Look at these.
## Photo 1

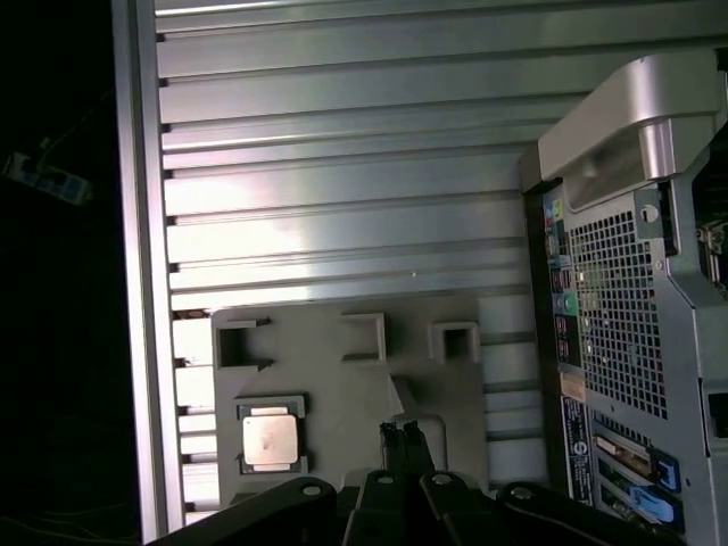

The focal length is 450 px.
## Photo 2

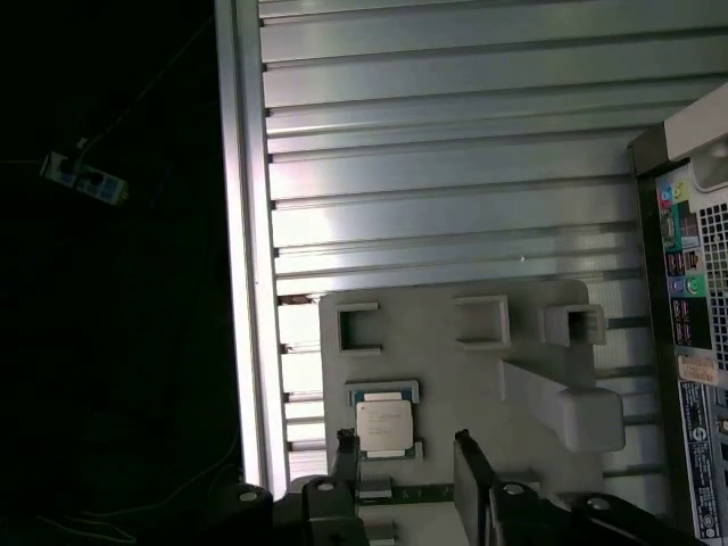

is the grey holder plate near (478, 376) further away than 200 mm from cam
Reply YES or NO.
YES
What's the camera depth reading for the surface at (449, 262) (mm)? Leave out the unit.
371
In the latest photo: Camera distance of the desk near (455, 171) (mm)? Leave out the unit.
373
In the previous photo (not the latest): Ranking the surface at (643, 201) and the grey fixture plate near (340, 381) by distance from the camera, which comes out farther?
grey fixture plate near (340, 381)
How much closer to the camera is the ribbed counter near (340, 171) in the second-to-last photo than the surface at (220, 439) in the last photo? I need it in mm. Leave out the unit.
802
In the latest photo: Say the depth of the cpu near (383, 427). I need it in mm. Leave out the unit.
344
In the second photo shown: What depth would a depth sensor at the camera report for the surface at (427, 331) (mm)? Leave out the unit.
361
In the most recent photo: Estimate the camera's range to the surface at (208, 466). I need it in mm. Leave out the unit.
1178
